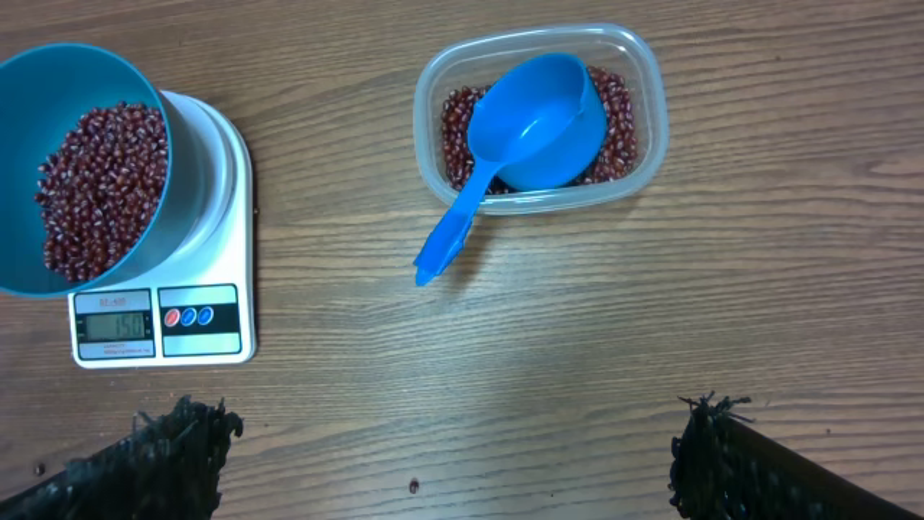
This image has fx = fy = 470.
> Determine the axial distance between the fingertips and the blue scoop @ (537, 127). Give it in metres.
About 0.281 m
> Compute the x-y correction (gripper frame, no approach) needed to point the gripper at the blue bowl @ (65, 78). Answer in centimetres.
28.1 cm to the left and 5.0 cm up
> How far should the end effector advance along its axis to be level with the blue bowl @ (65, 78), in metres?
About 0.279 m
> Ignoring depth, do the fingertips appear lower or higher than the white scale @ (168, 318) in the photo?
Lower
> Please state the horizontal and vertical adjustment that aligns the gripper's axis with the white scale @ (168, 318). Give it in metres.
0.232 m to the left and 0.126 m down
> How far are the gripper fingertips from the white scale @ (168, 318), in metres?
About 0.359 m
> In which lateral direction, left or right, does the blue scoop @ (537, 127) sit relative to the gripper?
Right
